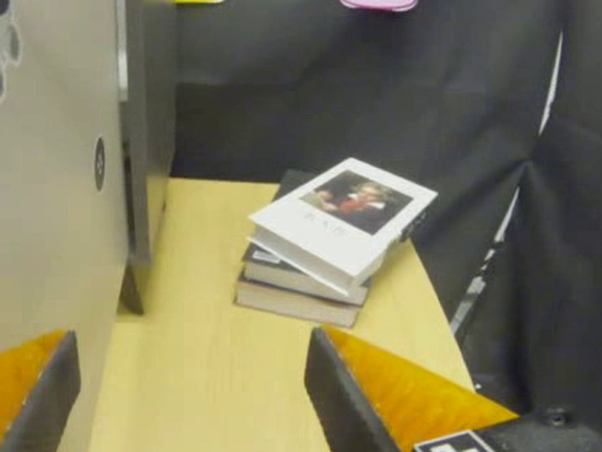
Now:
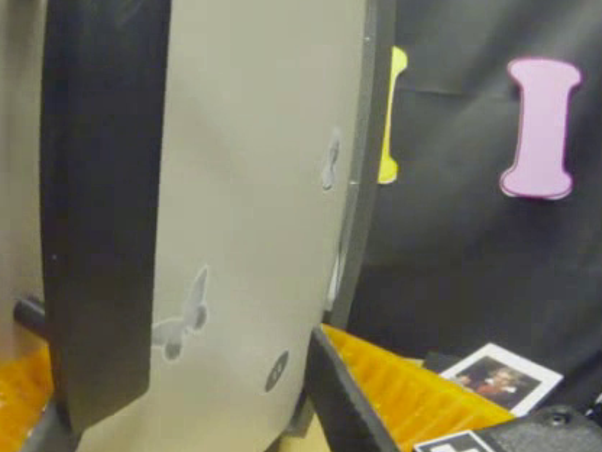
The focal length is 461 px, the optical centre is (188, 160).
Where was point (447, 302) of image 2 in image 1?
[295, 118]
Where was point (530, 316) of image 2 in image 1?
[391, 133]
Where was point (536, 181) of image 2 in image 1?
out of view
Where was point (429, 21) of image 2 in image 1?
out of view
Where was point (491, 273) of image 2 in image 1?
[341, 90]
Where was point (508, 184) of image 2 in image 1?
out of view
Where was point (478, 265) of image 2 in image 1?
[325, 83]
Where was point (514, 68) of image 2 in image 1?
out of view
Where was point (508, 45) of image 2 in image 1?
out of view
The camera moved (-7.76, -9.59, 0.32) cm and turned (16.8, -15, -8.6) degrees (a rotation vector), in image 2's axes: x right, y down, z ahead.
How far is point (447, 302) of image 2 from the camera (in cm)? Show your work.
In image 1: (295, 118)
Lens distortion: too large to triangulate
Depth ≈ 69.8 cm
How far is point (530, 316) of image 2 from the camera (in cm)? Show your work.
In image 1: (391, 133)
Lens distortion: too large to triangulate
Depth ≈ 63.6 cm
